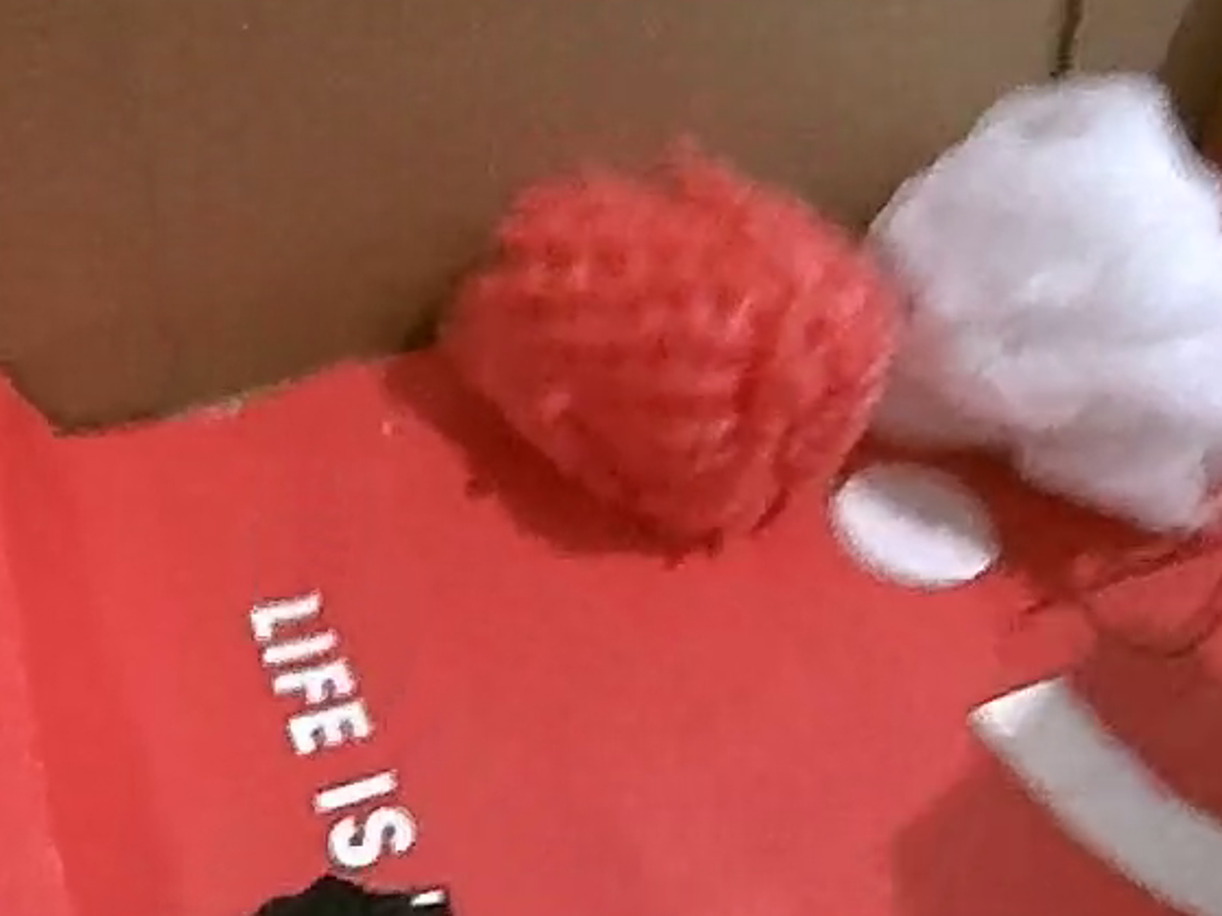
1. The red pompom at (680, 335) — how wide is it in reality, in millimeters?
74
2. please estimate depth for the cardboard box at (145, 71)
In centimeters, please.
20.6
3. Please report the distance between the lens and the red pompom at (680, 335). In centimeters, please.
21.3
